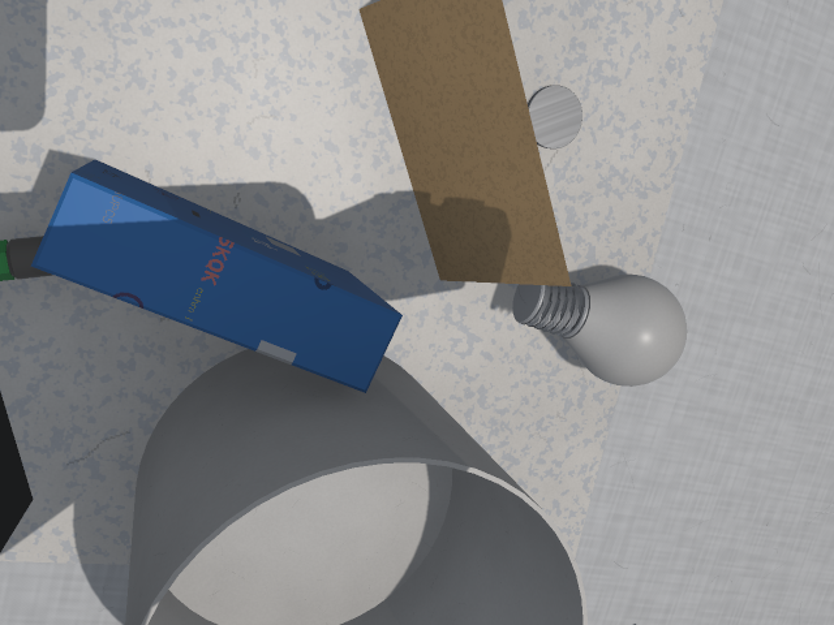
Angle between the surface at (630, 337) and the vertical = 59°
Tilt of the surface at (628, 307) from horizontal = 42°
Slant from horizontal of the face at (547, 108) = 0°
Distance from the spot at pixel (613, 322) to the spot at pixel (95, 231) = 14.4 centimeters
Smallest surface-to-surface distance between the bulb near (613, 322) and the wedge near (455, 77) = 0.4 centimeters
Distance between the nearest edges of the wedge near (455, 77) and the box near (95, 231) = 2.6 centimeters
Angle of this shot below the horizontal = 68°
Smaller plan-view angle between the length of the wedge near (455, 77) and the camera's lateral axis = 73°
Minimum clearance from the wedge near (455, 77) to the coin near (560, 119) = 1.9 centimeters
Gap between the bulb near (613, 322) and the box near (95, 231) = 5.0 centimeters
